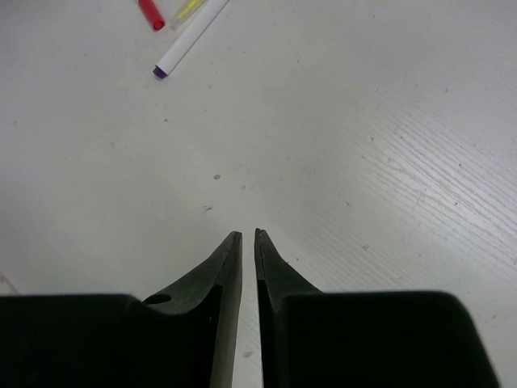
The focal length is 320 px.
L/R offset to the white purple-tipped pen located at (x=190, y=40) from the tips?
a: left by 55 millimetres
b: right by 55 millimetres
a
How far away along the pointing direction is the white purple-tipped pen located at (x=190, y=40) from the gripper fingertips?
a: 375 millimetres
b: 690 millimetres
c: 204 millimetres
c
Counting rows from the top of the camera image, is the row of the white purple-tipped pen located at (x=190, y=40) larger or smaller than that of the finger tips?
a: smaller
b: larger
a
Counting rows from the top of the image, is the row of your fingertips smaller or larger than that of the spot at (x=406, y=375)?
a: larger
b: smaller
b
